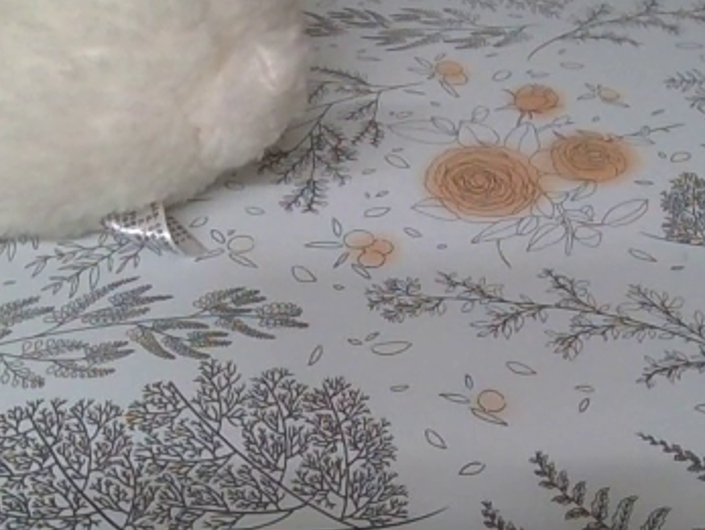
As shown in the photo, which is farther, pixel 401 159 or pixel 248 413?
pixel 401 159

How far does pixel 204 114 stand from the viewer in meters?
0.22

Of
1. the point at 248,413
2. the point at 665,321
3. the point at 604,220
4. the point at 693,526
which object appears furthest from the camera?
the point at 604,220

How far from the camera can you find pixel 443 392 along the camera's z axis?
0.21 meters

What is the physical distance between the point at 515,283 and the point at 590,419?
5.1 cm

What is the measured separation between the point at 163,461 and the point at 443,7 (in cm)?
24.9

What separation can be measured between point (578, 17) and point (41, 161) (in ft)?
0.80

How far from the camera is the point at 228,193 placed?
27.0 cm

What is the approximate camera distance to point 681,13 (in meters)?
0.36

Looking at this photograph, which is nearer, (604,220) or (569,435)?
(569,435)

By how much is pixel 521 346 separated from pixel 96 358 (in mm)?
118

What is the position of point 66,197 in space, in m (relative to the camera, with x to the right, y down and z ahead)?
(-0.081, -0.019, 0.229)

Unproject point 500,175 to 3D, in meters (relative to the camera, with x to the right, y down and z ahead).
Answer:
(0.052, -0.031, 0.276)

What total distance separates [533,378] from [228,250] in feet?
0.33

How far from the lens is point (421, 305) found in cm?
23.3

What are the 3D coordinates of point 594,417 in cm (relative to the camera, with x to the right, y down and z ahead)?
(6.3, 4.0, 20.3)

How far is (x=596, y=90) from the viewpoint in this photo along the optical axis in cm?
31.4

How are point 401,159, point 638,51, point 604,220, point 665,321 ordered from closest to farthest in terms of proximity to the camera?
1. point 665,321
2. point 604,220
3. point 401,159
4. point 638,51

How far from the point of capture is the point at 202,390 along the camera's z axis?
0.694 ft

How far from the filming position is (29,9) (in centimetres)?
20.4

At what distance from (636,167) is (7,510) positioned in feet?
0.73

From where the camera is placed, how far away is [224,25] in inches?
8.56

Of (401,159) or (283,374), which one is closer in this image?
(283,374)
